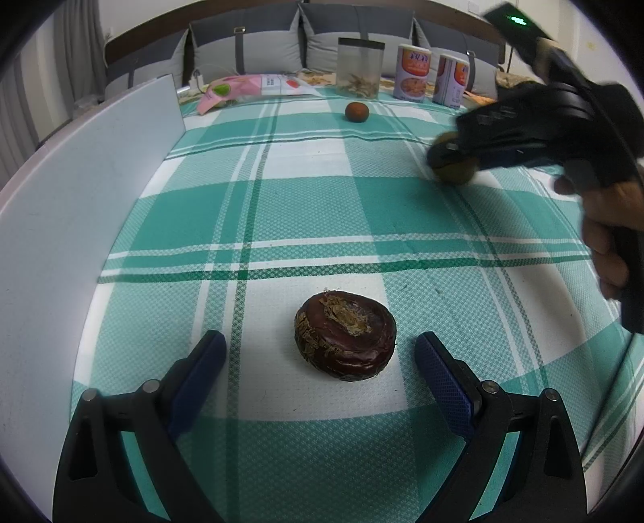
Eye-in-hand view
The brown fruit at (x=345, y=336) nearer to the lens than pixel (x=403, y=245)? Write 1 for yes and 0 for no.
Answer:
1
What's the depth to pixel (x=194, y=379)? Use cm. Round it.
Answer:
8cm
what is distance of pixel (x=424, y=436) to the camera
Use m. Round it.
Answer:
0.08m
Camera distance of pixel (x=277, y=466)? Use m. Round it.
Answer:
0.08m
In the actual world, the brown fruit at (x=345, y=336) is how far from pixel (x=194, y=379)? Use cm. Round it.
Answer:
6cm
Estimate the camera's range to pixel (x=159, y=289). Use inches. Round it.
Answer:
5in
